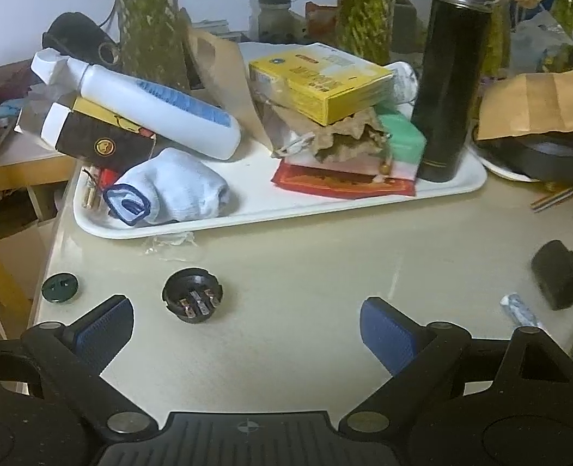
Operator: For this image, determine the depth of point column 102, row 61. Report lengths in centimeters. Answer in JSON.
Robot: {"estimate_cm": 59.3}
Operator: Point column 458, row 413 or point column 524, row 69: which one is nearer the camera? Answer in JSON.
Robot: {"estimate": "point column 458, row 413"}
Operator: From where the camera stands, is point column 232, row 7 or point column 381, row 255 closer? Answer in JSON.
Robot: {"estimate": "point column 381, row 255"}
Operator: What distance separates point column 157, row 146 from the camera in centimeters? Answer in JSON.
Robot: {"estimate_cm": 39.5}
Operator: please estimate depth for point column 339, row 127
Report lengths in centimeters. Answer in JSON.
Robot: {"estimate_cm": 33.8}
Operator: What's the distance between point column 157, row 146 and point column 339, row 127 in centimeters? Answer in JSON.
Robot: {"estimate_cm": 18.7}
